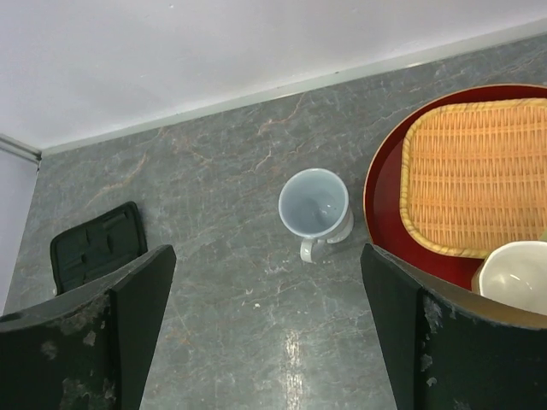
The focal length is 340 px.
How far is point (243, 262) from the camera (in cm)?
51.9
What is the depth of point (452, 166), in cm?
42.1
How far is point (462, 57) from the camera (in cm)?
47.9
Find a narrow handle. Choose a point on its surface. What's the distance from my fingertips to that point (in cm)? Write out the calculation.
Where the fingertips would meet: at (267, 252), depth ≈ 14.9 cm
Narrow handle: at (312, 248), depth ≈ 39.6 cm
Ahead = object depth - fingertip depth = 39.6 - 14.9 = 24.7 cm
Right of the fingertips ≈ 5.0 cm
Down from the fingertips ≈ 2.9 cm
Total distance = sqrt(ahead^2 + right^2 + down^2) = sqrt(24.7^2 + 5.0^2 + 2.9^2) = 25.4 cm
